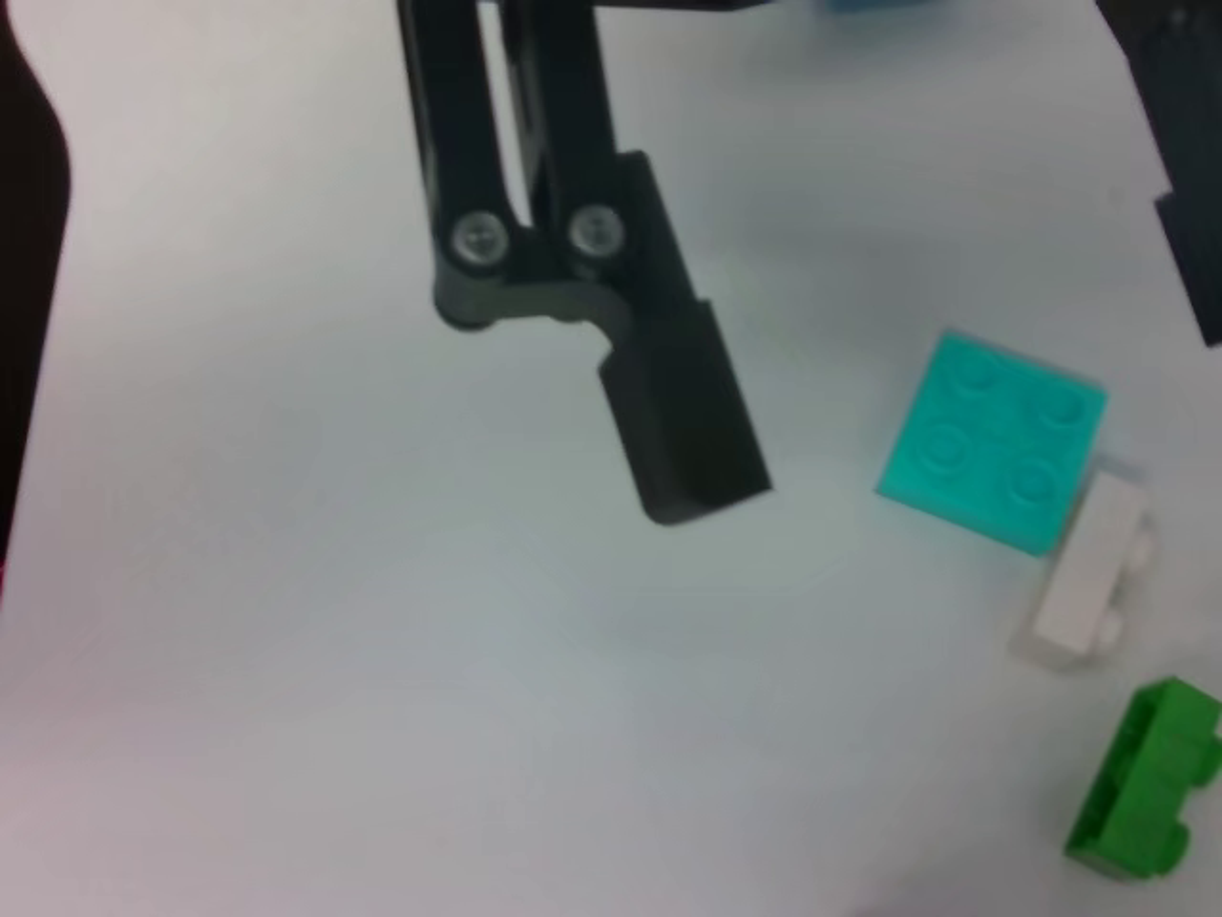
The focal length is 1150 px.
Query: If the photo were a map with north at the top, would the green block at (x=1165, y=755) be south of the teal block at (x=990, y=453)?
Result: yes
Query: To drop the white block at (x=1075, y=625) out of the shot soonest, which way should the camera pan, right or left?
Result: left
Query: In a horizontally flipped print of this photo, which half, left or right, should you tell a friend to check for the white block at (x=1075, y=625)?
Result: left
